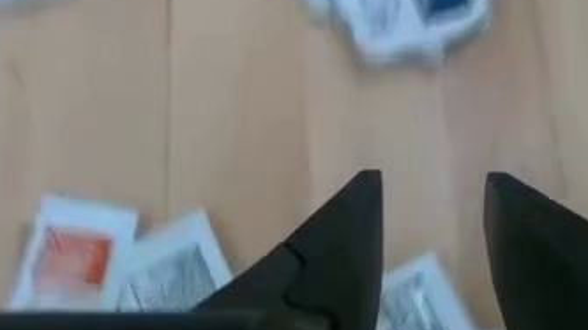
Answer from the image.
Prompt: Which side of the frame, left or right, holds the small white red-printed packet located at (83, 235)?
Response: left

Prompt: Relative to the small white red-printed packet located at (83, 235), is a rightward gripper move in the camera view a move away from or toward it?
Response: away from

